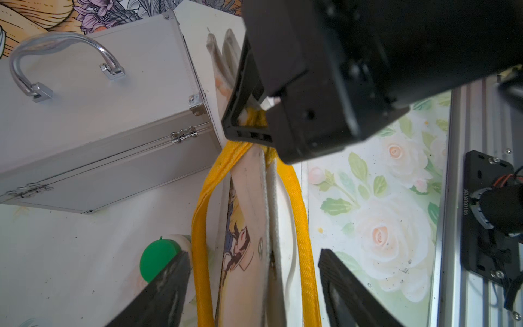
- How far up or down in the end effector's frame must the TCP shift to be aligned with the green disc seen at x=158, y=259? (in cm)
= 8.7 down
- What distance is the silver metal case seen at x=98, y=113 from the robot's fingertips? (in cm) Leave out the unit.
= 22.1
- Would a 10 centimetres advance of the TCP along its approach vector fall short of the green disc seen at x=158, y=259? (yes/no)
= No.
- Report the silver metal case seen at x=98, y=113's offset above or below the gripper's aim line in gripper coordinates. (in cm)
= 3.9 up
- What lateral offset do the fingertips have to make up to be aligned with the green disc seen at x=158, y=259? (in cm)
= 10.2 left
